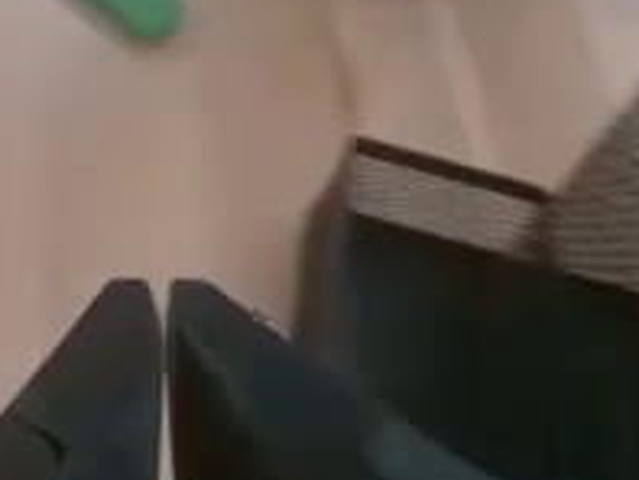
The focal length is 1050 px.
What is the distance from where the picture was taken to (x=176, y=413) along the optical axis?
0.094 meters

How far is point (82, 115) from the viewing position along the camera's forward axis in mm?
302

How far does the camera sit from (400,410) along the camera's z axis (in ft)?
0.915

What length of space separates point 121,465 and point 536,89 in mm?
314

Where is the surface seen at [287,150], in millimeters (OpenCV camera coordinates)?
(-11, -26, 320)

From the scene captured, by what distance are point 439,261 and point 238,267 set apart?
54 millimetres

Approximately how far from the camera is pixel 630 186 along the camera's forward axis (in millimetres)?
261

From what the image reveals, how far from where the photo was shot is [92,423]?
76 mm

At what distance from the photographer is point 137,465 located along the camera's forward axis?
7.0 centimetres

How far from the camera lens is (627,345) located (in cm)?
30.3

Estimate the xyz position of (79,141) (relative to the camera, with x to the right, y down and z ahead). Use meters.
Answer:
(-0.068, -0.028, 0.297)

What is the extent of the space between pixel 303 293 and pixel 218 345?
0.197 metres

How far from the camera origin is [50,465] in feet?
0.224

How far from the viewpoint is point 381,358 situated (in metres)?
0.284

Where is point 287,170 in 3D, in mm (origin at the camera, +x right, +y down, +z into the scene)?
(-10, -20, 315)
